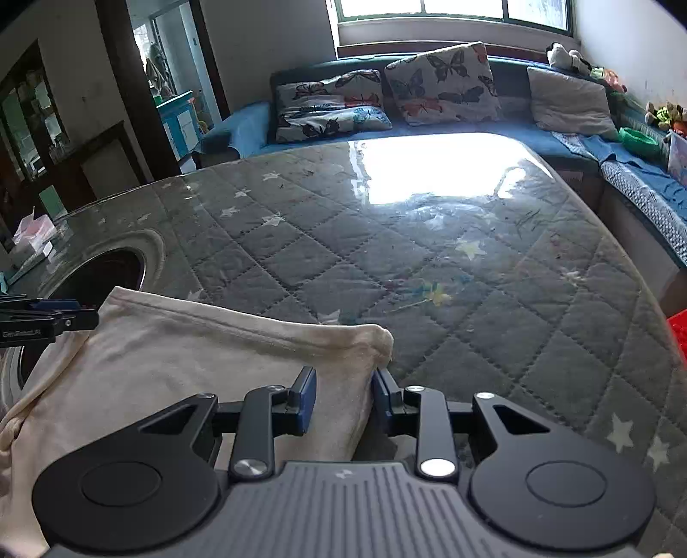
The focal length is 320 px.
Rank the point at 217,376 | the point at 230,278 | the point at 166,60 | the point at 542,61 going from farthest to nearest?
the point at 166,60 → the point at 542,61 → the point at 230,278 → the point at 217,376

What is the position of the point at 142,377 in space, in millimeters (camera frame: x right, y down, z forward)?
(-131, 50, 172)

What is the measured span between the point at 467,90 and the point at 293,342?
6.000 ft

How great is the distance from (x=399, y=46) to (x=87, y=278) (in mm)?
2259

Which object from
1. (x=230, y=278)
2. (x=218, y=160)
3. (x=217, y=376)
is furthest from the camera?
(x=218, y=160)

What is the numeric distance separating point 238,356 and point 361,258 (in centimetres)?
13.0

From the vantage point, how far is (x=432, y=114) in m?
1.46

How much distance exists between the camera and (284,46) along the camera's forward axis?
1482mm

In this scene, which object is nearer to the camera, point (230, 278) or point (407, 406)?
point (407, 406)

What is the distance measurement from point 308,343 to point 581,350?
6.96 inches

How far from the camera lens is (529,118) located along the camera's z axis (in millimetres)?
1451

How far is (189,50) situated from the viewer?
279.8 centimetres

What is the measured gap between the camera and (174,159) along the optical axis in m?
2.27

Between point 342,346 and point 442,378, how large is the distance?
6.3cm

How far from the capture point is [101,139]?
1686mm

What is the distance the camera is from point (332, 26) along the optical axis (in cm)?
145.0

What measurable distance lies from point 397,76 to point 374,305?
175.3 centimetres

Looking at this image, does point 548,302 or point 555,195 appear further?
point 555,195

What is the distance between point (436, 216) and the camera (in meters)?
0.29

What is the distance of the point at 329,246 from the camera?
276mm

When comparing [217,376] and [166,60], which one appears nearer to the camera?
[217,376]

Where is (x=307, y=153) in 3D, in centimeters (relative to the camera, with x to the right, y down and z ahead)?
(-5.6, -22.3, 44.9)

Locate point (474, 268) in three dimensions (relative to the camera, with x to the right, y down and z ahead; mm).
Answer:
(101, -23, 232)
